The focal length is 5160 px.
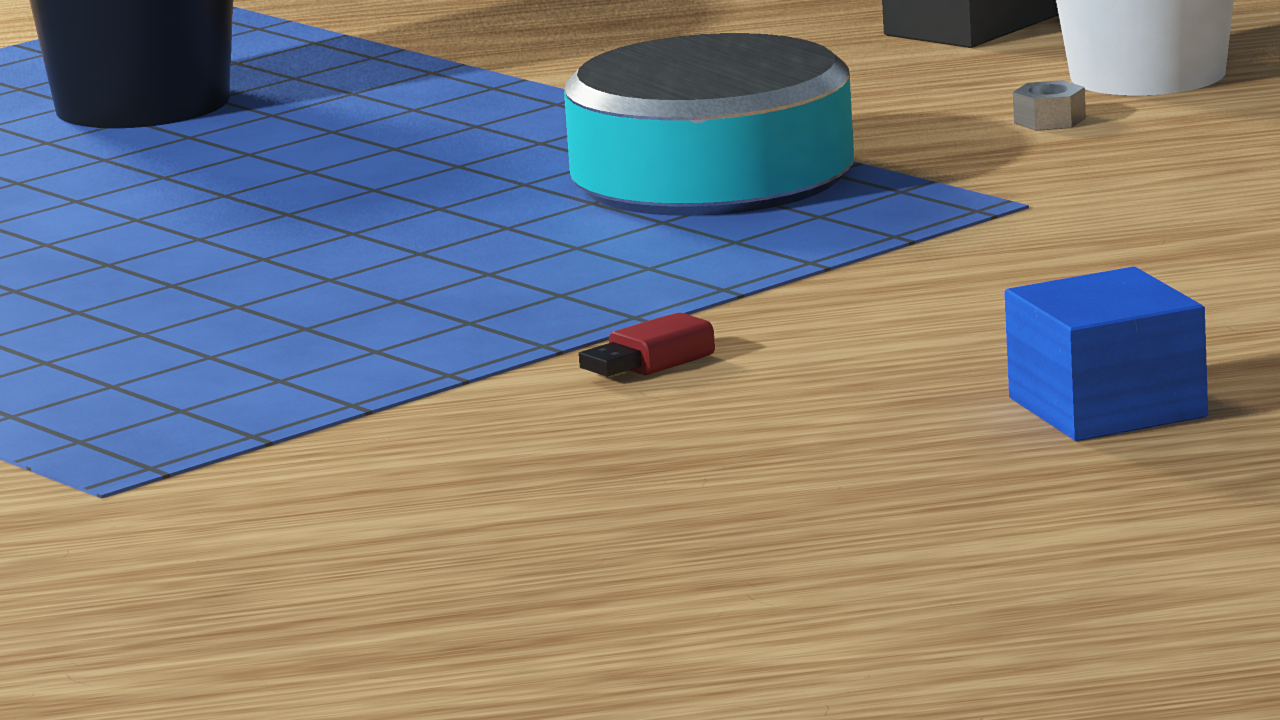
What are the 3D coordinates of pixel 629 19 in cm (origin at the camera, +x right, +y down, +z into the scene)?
(-0.4, -11.5, 174.2)

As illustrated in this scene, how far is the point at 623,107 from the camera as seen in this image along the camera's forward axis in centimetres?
150.4

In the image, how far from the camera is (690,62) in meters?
1.54

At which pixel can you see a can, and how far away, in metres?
(709, 124), 1.495 metres

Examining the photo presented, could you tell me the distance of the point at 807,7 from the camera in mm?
1742

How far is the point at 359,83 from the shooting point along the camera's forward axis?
1.68 metres

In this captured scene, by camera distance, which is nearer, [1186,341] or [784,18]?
[1186,341]

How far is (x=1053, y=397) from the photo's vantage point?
1.30 m

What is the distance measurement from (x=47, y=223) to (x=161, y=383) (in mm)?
171

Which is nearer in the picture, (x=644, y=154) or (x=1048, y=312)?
(x=1048, y=312)

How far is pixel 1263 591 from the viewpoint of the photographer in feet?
3.90

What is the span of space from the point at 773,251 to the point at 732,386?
119 millimetres

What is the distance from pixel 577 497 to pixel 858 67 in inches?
16.18

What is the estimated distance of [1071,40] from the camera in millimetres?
1616

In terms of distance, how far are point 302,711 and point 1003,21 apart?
59.6cm

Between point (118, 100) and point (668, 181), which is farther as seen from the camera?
point (118, 100)

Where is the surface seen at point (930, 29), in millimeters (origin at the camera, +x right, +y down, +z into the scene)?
(95, -108, 1684)

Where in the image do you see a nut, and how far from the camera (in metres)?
(1049, 105), 1.573 metres

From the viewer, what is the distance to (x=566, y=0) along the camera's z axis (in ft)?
5.82
